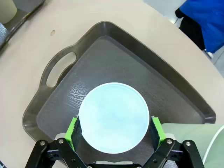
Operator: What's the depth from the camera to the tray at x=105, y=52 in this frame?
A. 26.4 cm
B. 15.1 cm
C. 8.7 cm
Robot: A
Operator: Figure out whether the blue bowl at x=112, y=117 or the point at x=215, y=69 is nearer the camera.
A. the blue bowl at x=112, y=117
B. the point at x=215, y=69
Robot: A
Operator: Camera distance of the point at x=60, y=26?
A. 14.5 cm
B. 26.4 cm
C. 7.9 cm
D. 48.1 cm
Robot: B
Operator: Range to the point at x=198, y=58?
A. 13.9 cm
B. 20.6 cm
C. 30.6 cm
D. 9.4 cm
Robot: C
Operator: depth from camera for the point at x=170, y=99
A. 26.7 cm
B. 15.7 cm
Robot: A
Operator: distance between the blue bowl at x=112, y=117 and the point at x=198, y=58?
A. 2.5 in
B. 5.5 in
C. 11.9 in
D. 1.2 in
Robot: C
